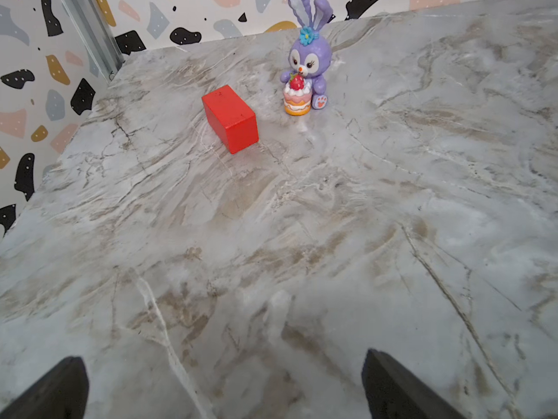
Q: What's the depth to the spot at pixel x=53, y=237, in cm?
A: 21.5cm
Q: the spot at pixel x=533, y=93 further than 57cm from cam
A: no
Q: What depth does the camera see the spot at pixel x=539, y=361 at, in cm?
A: 15.8cm
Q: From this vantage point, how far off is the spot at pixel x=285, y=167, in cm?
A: 24.1cm
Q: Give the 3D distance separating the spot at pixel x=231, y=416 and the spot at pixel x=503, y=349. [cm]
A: 13.4cm
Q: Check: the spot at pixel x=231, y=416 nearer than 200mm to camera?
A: yes
